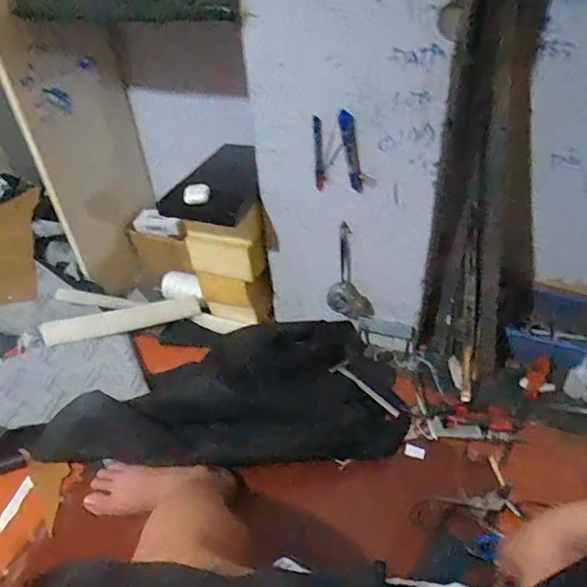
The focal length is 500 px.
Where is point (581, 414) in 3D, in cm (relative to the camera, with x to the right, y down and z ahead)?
(51.9, 21.8, 90.3)

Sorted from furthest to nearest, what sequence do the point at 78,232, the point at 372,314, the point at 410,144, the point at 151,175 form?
the point at 151,175 > the point at 78,232 > the point at 372,314 > the point at 410,144

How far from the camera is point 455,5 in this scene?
26.46 inches

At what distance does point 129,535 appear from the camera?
761mm

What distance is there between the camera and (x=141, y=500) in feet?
2.619

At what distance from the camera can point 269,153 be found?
0.907 meters

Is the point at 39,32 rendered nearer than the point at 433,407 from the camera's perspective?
No

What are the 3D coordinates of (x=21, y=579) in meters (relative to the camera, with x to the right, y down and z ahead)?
(-0.415, 0.437, 0.764)

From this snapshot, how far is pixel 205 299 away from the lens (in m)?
1.148

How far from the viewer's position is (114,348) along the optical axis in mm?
1077

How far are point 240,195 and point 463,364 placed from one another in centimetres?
56.1

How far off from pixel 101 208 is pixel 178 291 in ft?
0.875

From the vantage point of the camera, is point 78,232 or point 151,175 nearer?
point 78,232

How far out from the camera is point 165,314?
3.801 feet

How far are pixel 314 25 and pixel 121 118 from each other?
2.024 feet

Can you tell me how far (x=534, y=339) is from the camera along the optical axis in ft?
3.296

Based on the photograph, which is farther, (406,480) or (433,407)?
(433,407)

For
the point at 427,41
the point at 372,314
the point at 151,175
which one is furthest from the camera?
the point at 151,175

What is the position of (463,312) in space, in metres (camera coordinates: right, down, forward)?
(0.347, 0.039, 1.024)

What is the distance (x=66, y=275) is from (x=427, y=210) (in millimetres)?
824

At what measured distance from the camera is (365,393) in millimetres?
979

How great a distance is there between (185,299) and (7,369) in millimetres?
396

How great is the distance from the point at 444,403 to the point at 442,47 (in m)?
0.615
